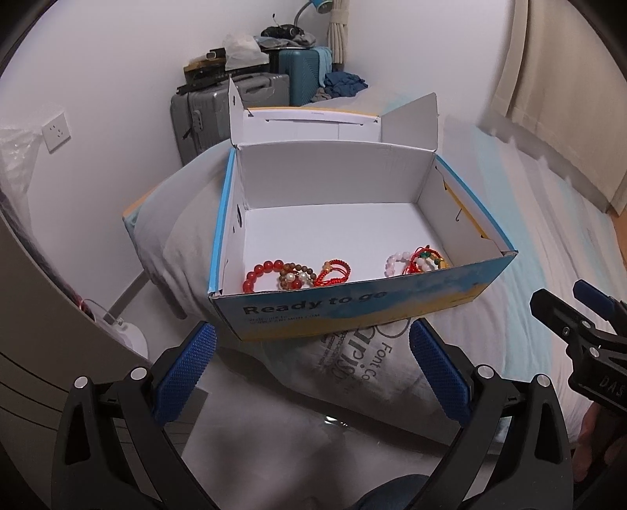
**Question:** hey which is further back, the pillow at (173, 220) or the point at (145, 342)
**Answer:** The farther one is the point at (145, 342).

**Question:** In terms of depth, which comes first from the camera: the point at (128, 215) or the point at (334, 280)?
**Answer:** The point at (334, 280) is nearer the lens.

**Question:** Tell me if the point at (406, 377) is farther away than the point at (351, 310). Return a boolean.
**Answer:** true

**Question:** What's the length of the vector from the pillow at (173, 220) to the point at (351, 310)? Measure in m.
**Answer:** It's about 0.349 metres.

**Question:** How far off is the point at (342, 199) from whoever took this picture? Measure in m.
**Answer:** 0.409 metres from the camera.

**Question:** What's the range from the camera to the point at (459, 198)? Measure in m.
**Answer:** The point at (459, 198) sits about 0.314 metres away.

